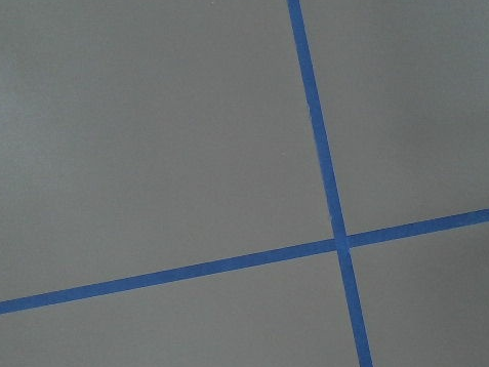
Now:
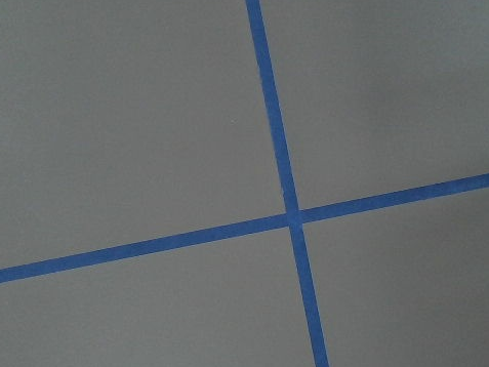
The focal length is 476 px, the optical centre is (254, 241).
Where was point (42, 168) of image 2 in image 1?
[113, 197]
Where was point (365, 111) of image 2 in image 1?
[408, 143]
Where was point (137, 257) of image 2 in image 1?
[196, 278]
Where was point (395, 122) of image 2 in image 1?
[437, 153]
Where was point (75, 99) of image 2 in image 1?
[144, 136]
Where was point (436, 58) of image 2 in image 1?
[474, 95]
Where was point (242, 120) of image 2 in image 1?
[293, 153]
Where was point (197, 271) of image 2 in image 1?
[250, 291]
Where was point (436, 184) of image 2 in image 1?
[478, 210]
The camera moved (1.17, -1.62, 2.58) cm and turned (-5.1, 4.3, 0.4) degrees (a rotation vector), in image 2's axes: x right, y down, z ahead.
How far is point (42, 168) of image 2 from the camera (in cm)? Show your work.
Match in image 1: (113, 197)
Lens distortion: small
Without the rotation = (113, 197) rotated by (5.1, -4.3, -0.4) degrees = (71, 153)
Shift in x = 71 - 42 = 29 px
Pixels from centre = 71 - 254 = -183 px
Depth = (focal length × move right - pixels from centre × move ahead) / shift = (476 × 1.17 - (-183) × 2.58) / 29 = (556.92 - (-472.14)) / 29 = 1029.06 / 29 = 35.5 cm
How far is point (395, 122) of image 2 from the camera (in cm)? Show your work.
Match in image 1: (437, 153)
Lens distortion: small
Without the rotation = (437, 153) rotated by (5.1, -4.3, -0.4) degrees = (400, 110)
Shift in y = 110 - 122 = -12 px
Pixels from centre = 110 - 241 = -131 px
Depth = (focal length × move down - pixels from centre × move ahead) / shift = (476 × (-1.62) - (-131) × 2.58) / (-12) = (-771.12 - (-337.98)) / (-12) = -433.14 / (-12) = 36.1 cm
